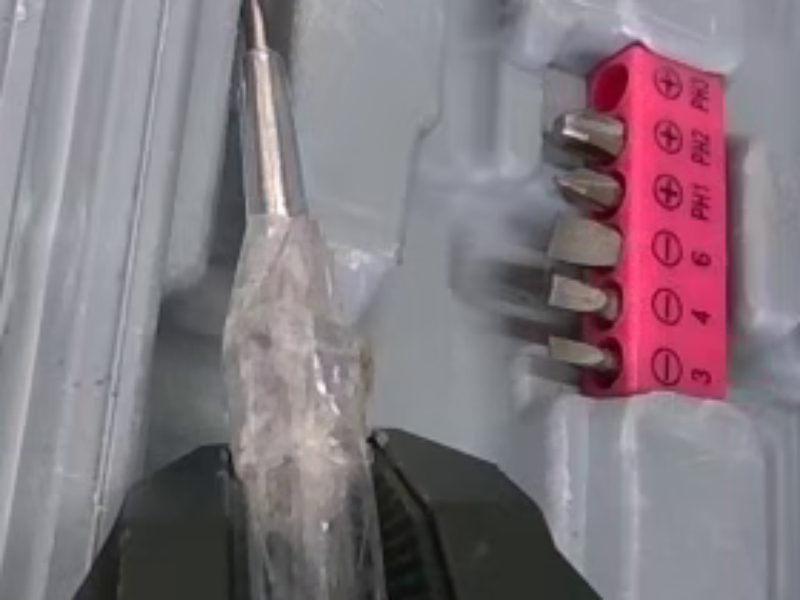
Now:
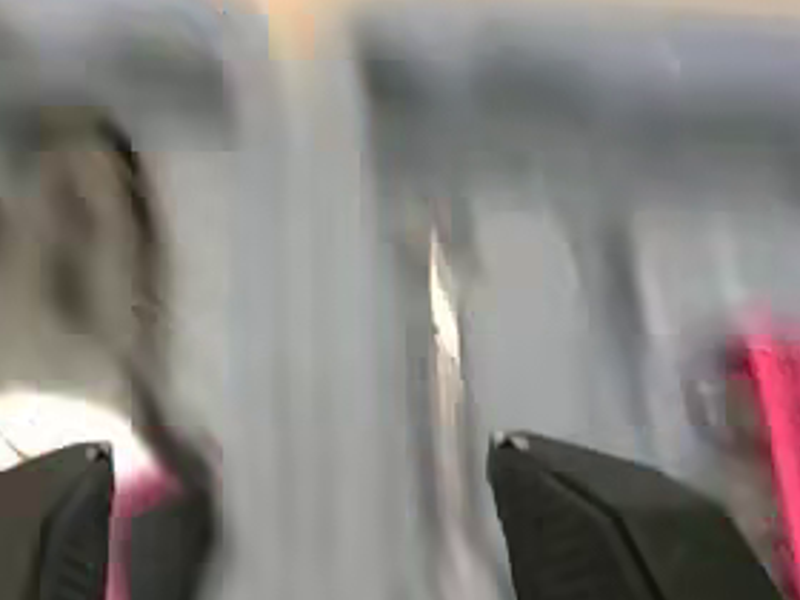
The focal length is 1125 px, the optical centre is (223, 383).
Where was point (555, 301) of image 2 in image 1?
out of view
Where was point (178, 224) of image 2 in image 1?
out of view
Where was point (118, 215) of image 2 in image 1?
out of view
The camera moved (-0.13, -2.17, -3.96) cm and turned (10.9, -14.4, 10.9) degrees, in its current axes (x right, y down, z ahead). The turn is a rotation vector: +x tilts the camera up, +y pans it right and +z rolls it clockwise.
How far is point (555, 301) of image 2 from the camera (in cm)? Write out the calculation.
Same point in image 1: out of view, so can't triangulate
Estimated depth ~ 17.2 cm
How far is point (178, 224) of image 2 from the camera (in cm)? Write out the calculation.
Same point in image 1: out of view, so can't triangulate
Estimated depth ~ 17.6 cm
